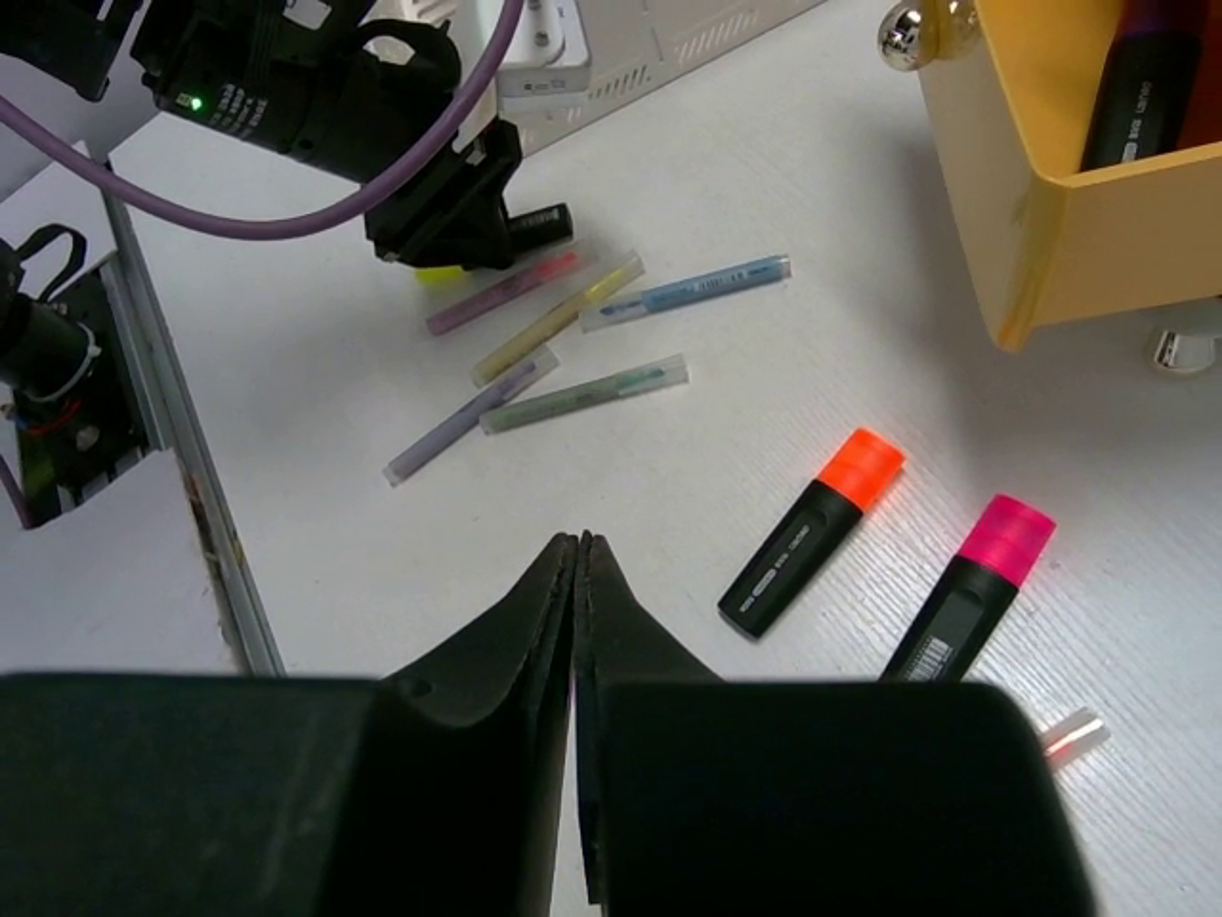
To widen the gap between the pink-capped highlighter at x=982, y=581 and the grey-green pen at x=663, y=373 by moving only the grey-green pen at x=663, y=373, should it be shoved right or left in the image?
Left

Suppose I flip the picture like a mirror. Where does the orange-capped highlighter at x=867, y=463 land relative to the grey-green pen at x=663, y=373: left or right?
Left

